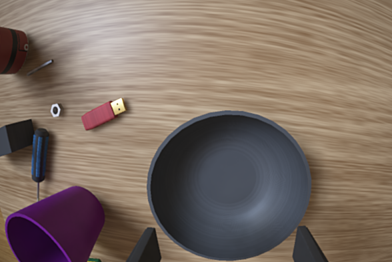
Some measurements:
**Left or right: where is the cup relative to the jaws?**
left

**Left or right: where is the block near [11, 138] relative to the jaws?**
left

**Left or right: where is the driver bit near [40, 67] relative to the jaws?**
left

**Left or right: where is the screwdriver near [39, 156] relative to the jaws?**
left

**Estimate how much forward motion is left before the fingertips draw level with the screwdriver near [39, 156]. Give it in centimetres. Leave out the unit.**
8.0

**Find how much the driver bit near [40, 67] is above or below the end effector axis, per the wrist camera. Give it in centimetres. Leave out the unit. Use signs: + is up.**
12.4

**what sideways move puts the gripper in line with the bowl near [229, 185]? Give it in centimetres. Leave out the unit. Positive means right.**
0.2

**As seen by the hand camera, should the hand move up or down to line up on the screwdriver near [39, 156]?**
up

